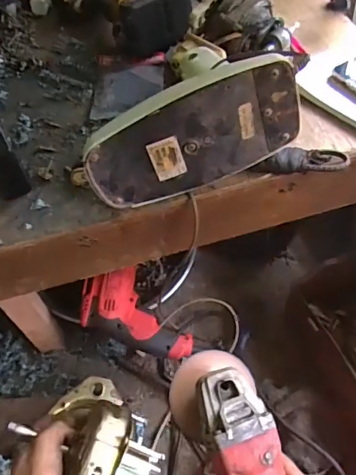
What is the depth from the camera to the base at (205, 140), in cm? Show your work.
Opposite edges: (89, 183), (297, 85)
Actual span parallel to the image plane: about 24.3 cm
Span in the image = sqrt((297 - 89)^2 + (183 - 85)^2) = 230 px
Focal length: about 470 px
Depth = focal length * actual span / span in the image = 470 * 24.3 / 230 = 49.7 cm
